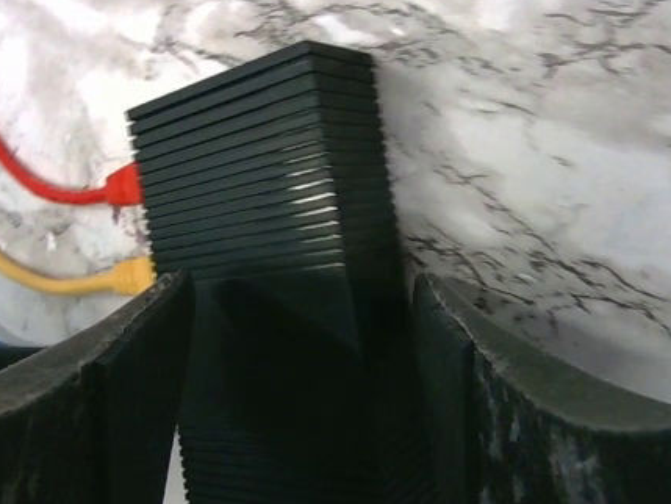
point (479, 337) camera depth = 4.0 inches
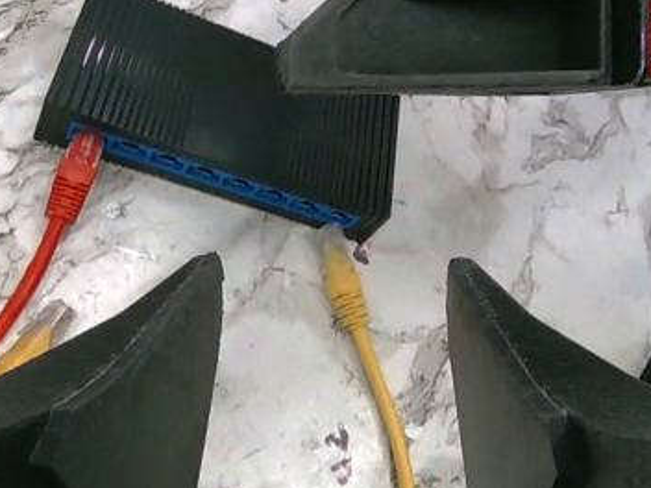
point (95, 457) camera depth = 3.2 inches
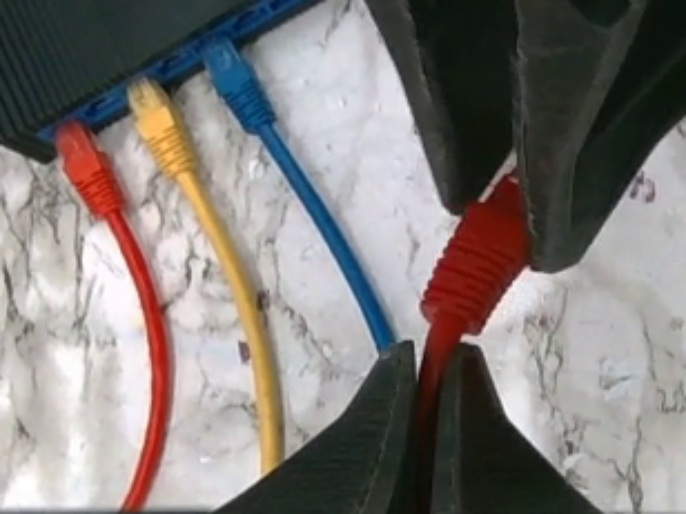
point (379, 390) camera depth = 4.8 inches
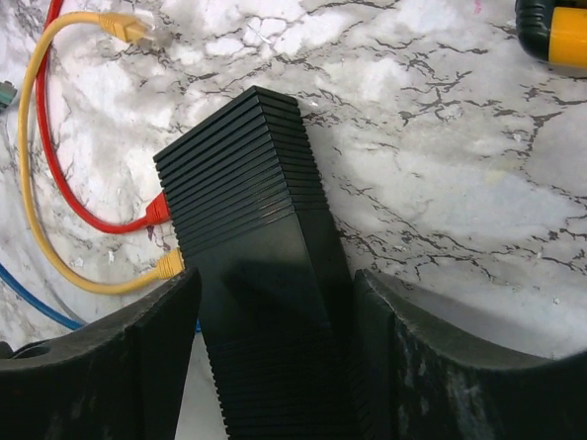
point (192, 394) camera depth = 8.3 inches
